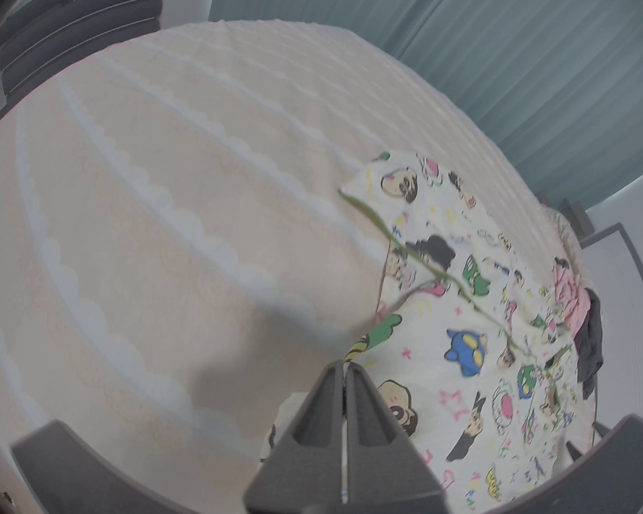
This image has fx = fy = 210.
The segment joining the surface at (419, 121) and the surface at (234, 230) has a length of 423 millimetres.
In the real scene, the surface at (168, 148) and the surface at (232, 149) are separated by 52 millimetres, point to point.
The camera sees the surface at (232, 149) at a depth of 151 millimetres.
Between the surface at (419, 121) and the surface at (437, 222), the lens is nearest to the surface at (437, 222).
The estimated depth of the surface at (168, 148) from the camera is 131 millimetres.
